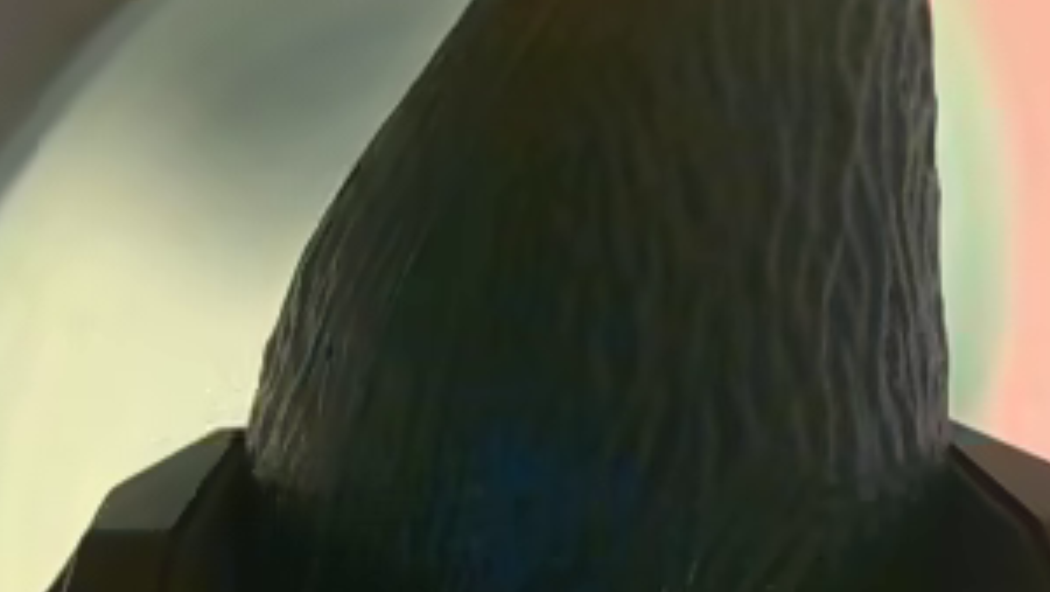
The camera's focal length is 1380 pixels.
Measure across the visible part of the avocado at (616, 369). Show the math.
True size ≈ 5.3 cm
Endpoints: (268, 351), (946, 387)
Apparent size = sqrt((946 - 268)^2 + (387 - 351)^2) = 679 px
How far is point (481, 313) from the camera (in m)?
0.093
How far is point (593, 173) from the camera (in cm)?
9.1
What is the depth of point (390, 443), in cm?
9.7
